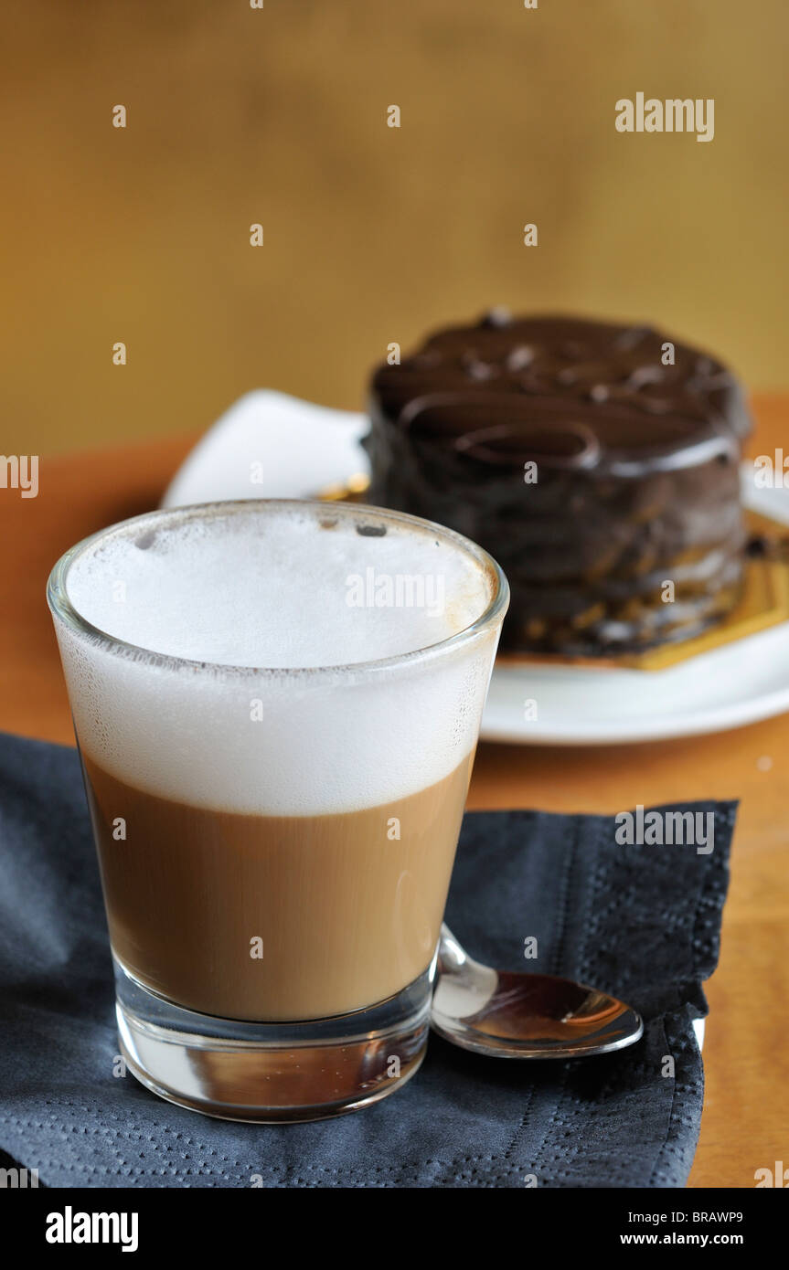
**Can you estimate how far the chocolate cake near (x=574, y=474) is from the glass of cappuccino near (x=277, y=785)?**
198 mm

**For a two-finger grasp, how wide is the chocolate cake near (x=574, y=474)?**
84 mm

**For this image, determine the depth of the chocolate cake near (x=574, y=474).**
496 mm

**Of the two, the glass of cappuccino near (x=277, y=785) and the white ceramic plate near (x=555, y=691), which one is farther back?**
The white ceramic plate

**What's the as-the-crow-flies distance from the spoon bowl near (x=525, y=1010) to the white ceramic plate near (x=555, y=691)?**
146 mm

